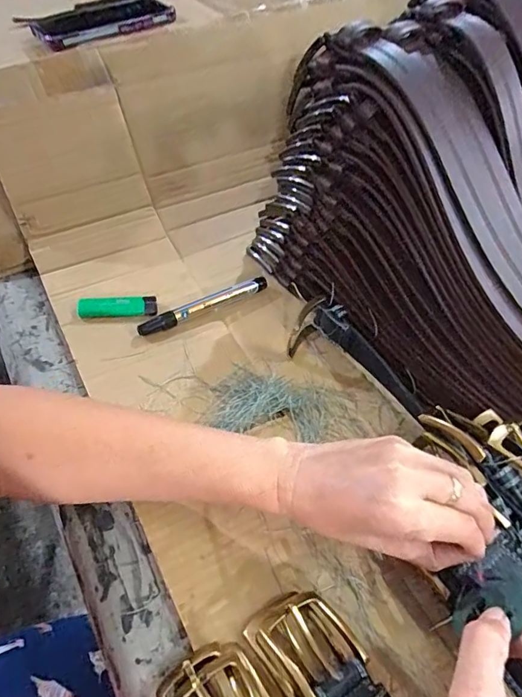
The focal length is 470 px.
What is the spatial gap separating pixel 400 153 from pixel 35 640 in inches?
19.73

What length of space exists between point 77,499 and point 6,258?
0.329m

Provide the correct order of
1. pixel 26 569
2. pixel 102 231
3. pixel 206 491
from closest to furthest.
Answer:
pixel 206 491
pixel 102 231
pixel 26 569

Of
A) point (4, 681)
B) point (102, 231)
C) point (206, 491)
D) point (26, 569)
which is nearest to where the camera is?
point (206, 491)

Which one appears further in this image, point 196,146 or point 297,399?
point 196,146

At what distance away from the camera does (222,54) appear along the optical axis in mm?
578

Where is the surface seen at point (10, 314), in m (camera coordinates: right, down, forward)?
(-0.264, -0.035, 0.478)

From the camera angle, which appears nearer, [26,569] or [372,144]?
[372,144]

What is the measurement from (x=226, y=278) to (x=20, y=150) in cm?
26.5

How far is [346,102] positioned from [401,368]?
22.9 cm

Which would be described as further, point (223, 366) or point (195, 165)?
point (195, 165)

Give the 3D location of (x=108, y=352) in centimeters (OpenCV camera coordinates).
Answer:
(-14.7, 0.4, 44.0)

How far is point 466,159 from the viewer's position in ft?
1.305

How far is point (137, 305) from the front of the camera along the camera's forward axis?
478 millimetres

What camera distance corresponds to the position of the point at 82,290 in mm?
497

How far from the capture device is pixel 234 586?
0.314m

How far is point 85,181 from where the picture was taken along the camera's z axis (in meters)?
0.527

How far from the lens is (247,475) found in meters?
0.295

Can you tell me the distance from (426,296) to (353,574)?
239mm

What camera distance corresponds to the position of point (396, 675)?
29.3 centimetres

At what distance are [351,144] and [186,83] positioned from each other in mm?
284

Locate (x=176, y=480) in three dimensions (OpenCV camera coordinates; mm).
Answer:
(-54, 84, 292)

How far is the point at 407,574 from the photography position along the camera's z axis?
33.4cm
